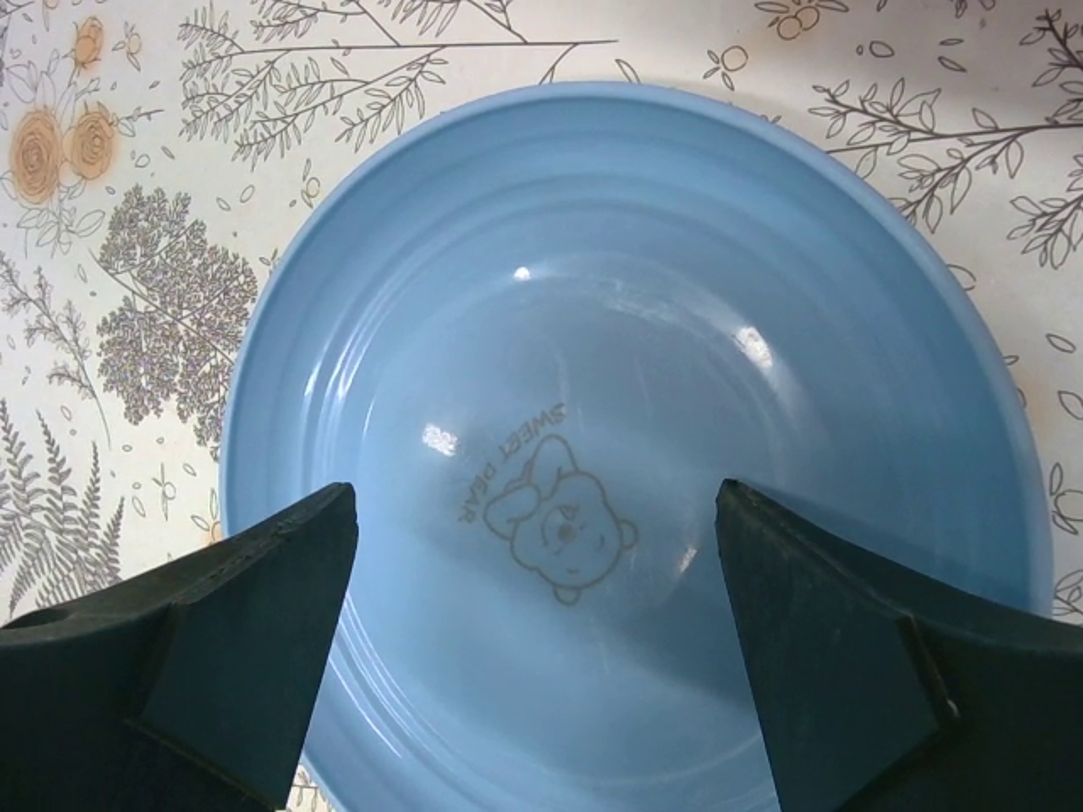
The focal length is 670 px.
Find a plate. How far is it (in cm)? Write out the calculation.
Position in the image: (626, 440)
Opposite edges: (224, 448), (1034, 448)
Span in the image = 1034 - 224 = 810 px
Actual span ≈ 19.2 cm
Distance = focal length × actual span / span in the image = 670 × 19.2 / 810 = 15.9 cm
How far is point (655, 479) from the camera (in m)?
0.163
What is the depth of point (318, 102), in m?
0.208
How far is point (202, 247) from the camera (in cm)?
23.6
